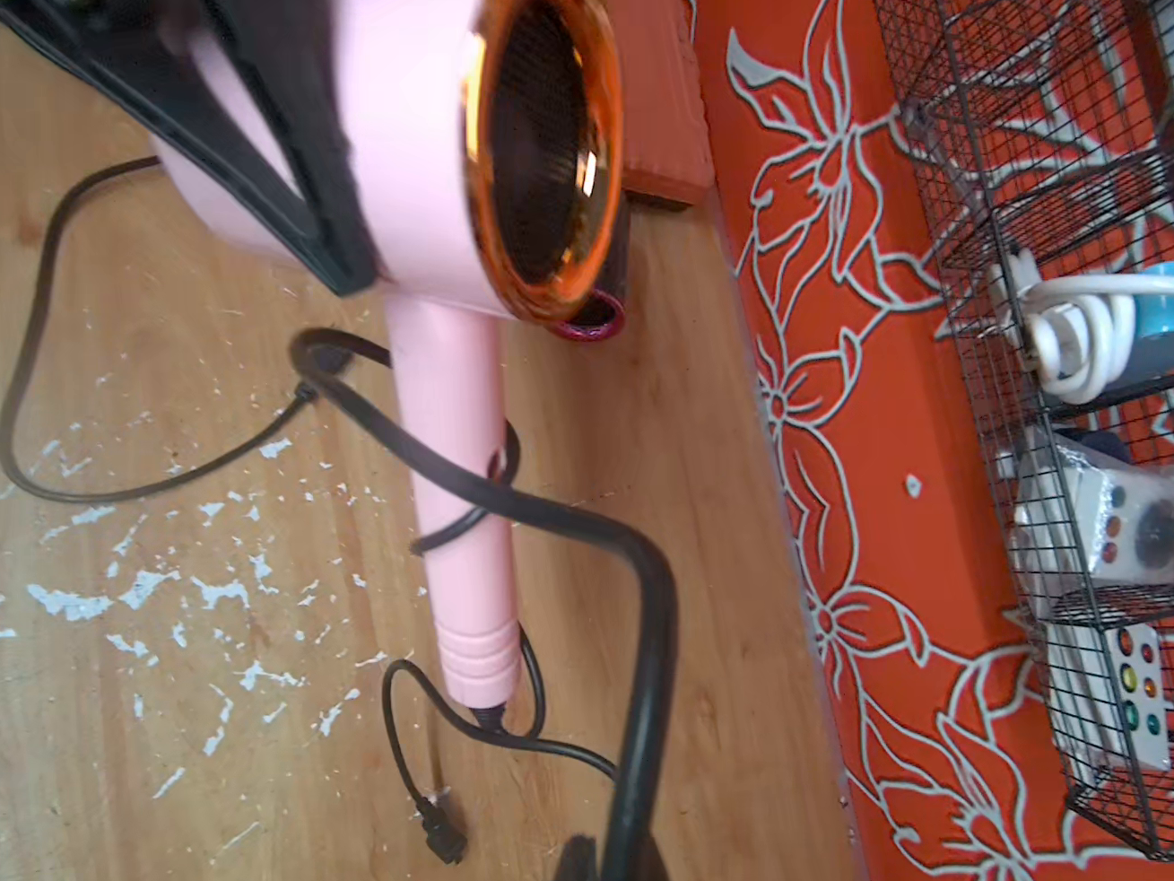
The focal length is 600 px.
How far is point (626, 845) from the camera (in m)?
0.069
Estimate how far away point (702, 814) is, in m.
0.545
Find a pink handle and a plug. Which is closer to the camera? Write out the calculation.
Pink handle: pixel (440, 339), depth: about 18.0 cm
Plug: pixel (446, 840), depth: about 42.8 cm
Comparison: 18.0 < 42.8
Answer: pink handle
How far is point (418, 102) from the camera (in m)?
0.127
